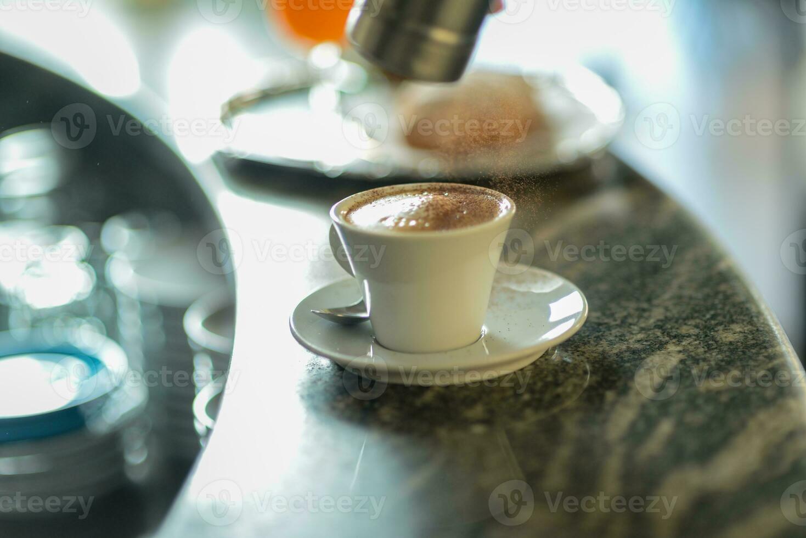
**Let me check the distance from the white saucer at (494, 355) to the coffee foam at (426, 208). Report lengths in inches.**
3.1

**What's the depth to the coffee foam (inches)?**
22.9

**Is it the case that the metal spoon lies farther from the camera than the white plate at (385, 143)?**
no

**is the white saucer more distant from the lens than the spot at (248, 187)**
no

**Estimate the distance from the camera to the white espresso cup. Report lengths in inches.**
22.4

**What distance separates the spot at (695, 430) from the camera (inches)?**
20.7

**For this image, determine the depth of the spot at (789, 371). Report lengths in inches.**
22.2

